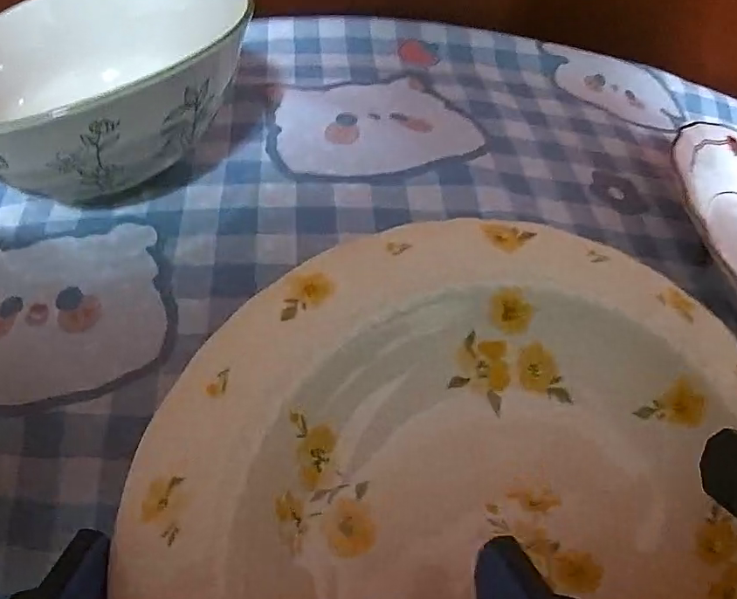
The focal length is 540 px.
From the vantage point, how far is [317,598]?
113 millimetres

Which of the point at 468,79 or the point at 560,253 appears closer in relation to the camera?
the point at 560,253

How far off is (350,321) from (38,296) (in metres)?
0.118

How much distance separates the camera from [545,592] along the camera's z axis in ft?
0.271

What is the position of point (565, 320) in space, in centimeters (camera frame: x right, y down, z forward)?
(6.0, 0.5, 15.6)

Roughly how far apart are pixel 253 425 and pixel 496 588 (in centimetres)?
6.5

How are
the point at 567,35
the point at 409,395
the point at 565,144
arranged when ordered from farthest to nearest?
1. the point at 567,35
2. the point at 565,144
3. the point at 409,395

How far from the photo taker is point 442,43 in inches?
11.60

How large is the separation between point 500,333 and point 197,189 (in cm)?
13.0

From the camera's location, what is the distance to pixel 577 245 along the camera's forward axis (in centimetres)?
16.3

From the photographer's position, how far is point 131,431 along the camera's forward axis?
5.67 inches

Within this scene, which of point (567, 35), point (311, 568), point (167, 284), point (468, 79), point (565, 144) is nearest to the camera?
point (311, 568)

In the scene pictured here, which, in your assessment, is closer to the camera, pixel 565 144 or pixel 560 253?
pixel 560 253

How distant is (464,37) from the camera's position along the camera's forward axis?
0.977ft

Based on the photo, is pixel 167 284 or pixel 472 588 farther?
pixel 167 284

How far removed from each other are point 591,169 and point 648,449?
0.151m

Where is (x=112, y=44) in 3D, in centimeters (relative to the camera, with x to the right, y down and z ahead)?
(-10.6, -11.8, 19.9)

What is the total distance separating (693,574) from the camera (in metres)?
0.125

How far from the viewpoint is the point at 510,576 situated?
8.8cm

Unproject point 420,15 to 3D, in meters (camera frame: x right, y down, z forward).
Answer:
(0.038, -0.182, 0.308)

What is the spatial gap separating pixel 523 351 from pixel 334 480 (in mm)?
68

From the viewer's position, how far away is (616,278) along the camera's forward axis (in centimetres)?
15.8

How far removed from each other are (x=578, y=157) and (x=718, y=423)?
15.5 centimetres
